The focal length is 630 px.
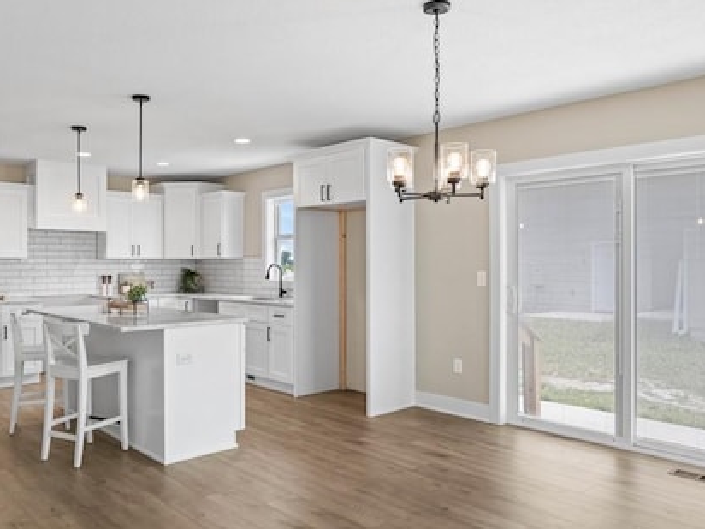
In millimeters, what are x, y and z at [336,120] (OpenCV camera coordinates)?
(-142, -1167, 5159)

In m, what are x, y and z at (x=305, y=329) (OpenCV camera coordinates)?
(-0.48, 0.65, 6.26)

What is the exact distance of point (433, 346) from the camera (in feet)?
18.6

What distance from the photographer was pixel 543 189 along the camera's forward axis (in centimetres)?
505

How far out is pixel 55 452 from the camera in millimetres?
4131

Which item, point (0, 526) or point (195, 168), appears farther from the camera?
point (195, 168)

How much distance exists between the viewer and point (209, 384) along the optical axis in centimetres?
426

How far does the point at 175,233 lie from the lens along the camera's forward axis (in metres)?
7.81

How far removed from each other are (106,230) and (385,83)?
179 inches

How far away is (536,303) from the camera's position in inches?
201

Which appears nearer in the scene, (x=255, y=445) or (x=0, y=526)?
(x=0, y=526)

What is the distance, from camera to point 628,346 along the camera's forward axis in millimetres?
4590

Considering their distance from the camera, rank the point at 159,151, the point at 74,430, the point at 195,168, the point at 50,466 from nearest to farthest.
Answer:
the point at 50,466 < the point at 74,430 < the point at 159,151 < the point at 195,168

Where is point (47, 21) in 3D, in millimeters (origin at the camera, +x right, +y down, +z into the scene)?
(-1465, -1168, 2902)

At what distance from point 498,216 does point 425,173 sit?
2.88 feet

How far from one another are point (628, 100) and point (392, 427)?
2893 millimetres

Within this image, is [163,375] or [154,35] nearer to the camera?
[154,35]

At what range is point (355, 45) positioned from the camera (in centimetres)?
343

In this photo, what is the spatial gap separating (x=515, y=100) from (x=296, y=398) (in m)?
3.32

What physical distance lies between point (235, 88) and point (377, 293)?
7.02 feet

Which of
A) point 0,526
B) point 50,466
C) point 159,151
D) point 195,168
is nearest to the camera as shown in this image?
point 0,526

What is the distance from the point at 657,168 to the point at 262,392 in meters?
3.95

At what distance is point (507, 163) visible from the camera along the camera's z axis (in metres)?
5.14
